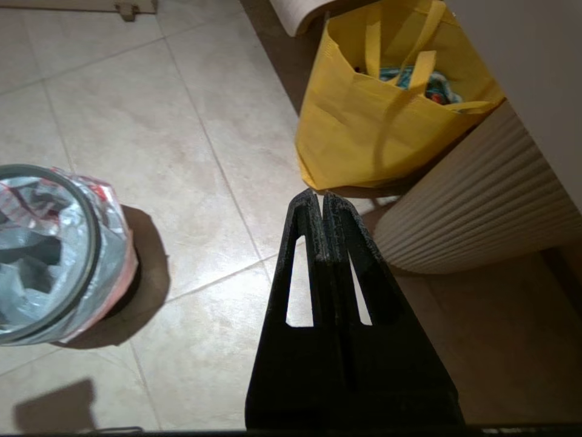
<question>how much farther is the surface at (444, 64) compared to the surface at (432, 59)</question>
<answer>0.109m</answer>
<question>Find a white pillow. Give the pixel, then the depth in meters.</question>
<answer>No white pillow in view, so I can't say.</answer>
